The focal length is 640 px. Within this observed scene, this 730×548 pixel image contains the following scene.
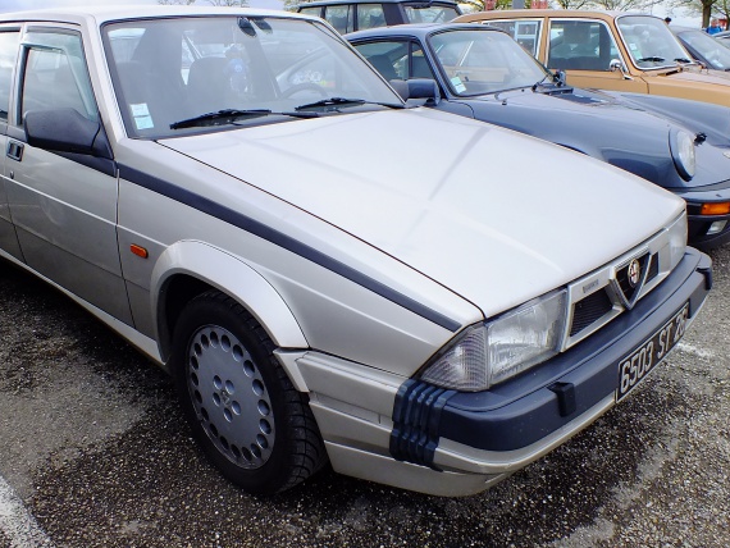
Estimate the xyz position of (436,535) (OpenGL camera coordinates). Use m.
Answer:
(0.22, -0.82, -2.04)

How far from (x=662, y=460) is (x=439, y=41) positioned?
3.42m

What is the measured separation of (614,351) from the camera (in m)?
1.88

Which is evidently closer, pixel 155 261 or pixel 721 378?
pixel 155 261

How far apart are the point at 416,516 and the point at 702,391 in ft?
4.91

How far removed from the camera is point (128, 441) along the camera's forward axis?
2.46 meters

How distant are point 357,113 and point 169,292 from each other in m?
1.20

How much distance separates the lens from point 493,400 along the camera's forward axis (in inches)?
63.7

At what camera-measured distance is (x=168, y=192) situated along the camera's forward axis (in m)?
2.07

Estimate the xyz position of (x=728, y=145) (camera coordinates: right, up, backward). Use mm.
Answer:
(2493, 890, -4537)

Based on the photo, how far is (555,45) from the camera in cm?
619

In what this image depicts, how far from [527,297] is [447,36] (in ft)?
12.2

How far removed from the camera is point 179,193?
2044 millimetres

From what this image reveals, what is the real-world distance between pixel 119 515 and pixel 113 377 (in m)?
0.97

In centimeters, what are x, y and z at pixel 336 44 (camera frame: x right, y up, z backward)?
(-15, 119, -327)

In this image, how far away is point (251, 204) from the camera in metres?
1.88

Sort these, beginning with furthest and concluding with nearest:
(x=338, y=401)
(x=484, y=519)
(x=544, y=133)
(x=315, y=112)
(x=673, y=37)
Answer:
(x=673, y=37) → (x=544, y=133) → (x=315, y=112) → (x=484, y=519) → (x=338, y=401)

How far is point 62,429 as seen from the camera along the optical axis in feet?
8.31

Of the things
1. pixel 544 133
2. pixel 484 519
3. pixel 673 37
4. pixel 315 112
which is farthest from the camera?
pixel 673 37

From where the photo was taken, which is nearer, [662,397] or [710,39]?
[662,397]

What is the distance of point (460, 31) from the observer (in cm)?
495

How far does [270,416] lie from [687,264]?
167 centimetres
